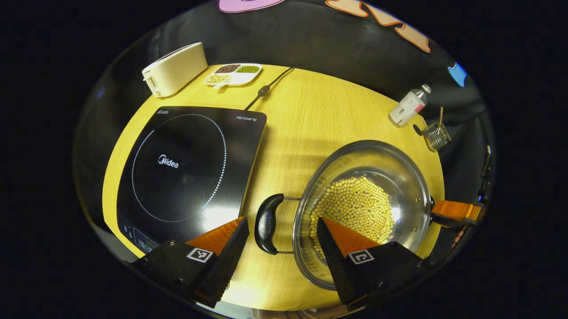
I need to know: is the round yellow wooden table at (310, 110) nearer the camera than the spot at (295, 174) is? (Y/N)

N

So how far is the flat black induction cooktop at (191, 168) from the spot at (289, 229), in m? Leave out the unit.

0.176

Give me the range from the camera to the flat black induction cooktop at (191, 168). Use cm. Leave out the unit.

16.7

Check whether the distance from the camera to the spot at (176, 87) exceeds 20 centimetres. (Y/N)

Y

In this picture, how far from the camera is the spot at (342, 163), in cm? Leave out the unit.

20.1

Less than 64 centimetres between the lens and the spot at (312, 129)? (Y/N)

Y

